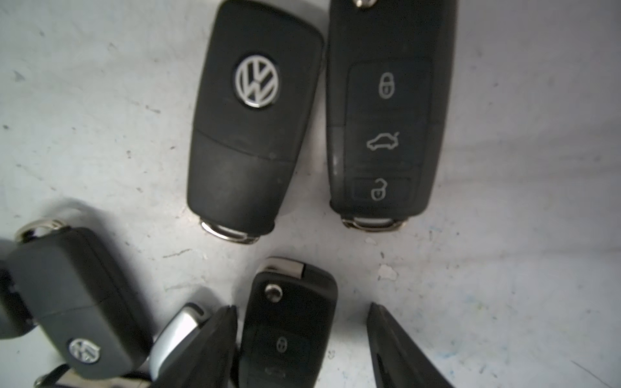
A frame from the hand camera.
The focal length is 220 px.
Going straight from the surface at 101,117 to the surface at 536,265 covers 17.6 cm.
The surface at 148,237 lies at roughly 9.0 cm from the camera.
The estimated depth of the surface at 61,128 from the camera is 8.2 cm.
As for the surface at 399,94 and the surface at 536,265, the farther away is the surface at 536,265.
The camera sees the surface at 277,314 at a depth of 7.8 cm.
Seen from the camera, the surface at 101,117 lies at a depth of 8.0 cm.
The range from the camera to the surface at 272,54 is 5.9 cm.
